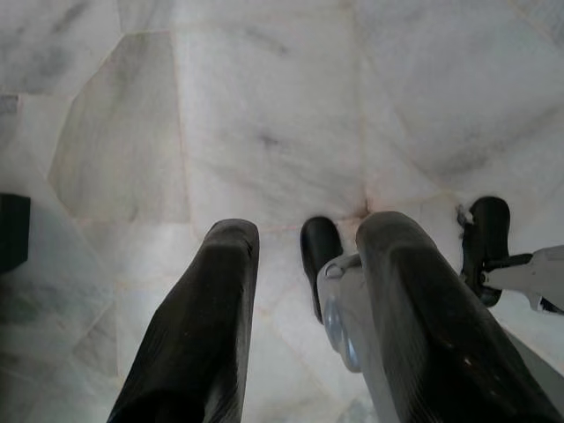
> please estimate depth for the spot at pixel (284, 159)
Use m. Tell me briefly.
Roughly 0.614 metres from the viewpoint.
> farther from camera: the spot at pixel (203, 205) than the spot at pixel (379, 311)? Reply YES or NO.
YES
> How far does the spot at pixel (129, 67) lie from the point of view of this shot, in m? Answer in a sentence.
I'd say 0.613 metres.
